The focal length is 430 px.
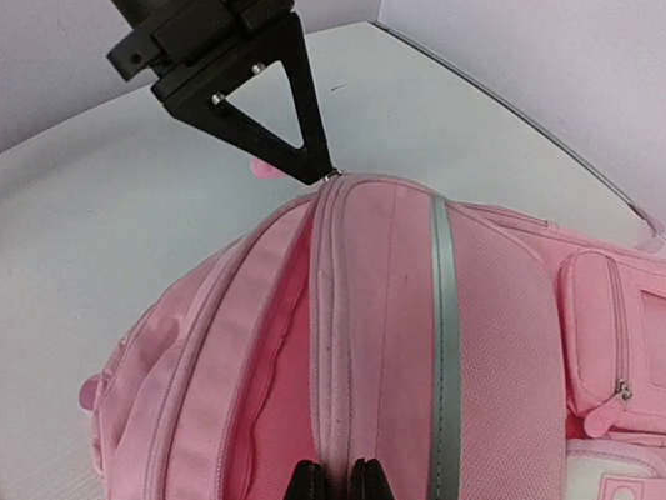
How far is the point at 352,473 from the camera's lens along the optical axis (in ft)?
0.271

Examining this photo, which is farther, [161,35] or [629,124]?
[629,124]

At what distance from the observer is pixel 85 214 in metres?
0.372

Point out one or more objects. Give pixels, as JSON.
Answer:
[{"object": "grey reflective strip", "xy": [441, 334]}]

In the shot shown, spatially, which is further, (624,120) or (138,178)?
(624,120)

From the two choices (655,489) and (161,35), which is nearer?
(161,35)

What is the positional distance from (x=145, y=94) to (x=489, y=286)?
48.0cm

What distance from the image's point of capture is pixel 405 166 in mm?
448

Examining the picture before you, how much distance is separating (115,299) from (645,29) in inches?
24.80

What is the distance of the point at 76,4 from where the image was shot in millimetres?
388

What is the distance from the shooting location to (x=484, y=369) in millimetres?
190

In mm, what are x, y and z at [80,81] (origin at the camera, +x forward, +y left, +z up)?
(460, 324, 216)

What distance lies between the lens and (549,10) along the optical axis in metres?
0.466

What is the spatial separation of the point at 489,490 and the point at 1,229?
466 millimetres

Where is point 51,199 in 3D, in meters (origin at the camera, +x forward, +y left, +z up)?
(0.379, 0.290, 0.053)

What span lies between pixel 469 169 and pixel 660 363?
11.71 inches

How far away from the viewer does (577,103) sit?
1.649 ft

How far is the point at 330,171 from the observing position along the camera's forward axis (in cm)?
21.6
